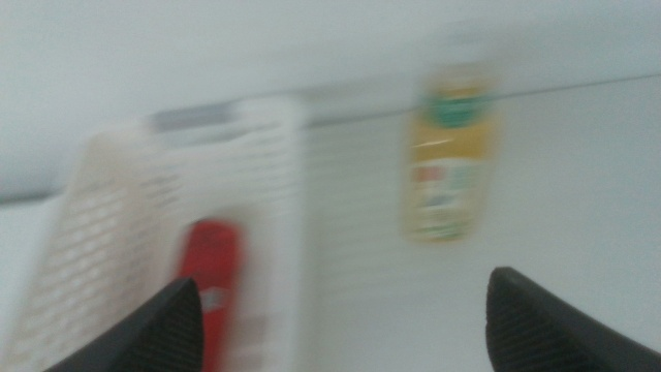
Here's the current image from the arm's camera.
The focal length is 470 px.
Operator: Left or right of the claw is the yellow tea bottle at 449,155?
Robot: Right.
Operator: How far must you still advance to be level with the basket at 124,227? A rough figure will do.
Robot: About 26 cm.
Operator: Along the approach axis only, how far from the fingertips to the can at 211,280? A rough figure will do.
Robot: About 25 cm.
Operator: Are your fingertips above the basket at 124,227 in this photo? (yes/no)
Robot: No.
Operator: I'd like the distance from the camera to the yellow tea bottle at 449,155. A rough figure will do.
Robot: About 32 cm.
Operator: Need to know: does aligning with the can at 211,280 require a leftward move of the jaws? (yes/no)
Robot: Yes.
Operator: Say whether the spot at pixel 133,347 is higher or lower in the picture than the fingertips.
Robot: Lower.
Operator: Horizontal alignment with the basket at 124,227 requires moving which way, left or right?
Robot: Left.
